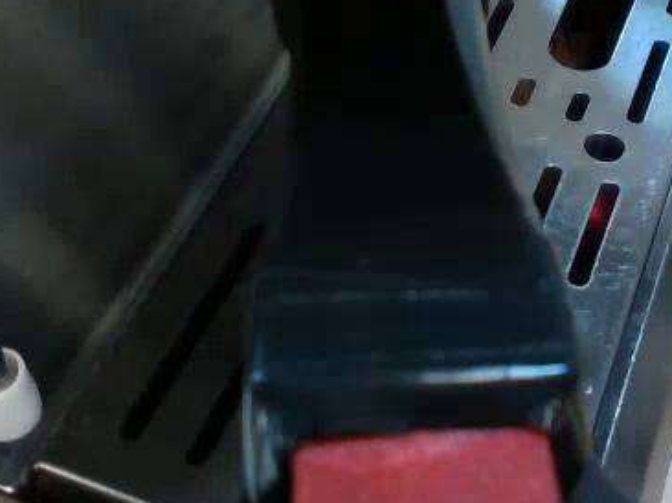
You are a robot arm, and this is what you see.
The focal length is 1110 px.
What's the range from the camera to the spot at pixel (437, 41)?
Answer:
It's roughly 109 millimetres from the lens.
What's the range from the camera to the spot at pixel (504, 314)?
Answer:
It's roughly 84 millimetres from the lens.
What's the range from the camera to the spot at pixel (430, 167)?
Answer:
It's roughly 96 millimetres from the lens.
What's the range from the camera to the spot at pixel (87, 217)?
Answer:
It's roughly 235 millimetres from the lens.
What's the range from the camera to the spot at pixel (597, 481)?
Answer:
It's roughly 101 millimetres from the lens.
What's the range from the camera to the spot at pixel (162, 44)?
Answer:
It's roughly 246 millimetres from the lens.
